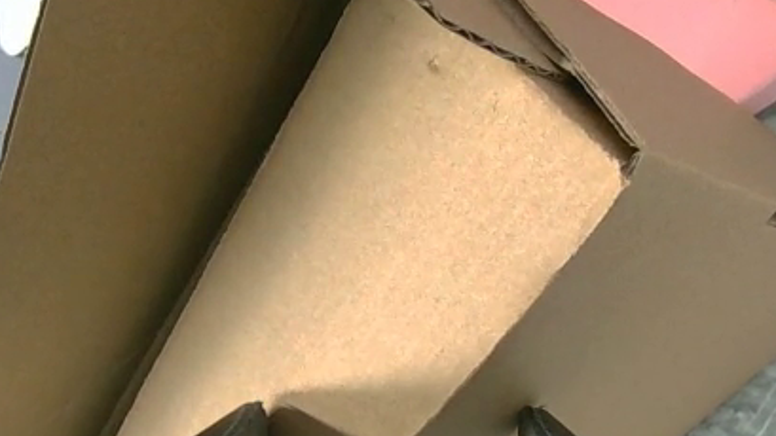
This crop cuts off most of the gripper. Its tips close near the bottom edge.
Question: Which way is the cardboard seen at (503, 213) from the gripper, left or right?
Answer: Right.

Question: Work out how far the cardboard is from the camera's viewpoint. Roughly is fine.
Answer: 12 centimeters.

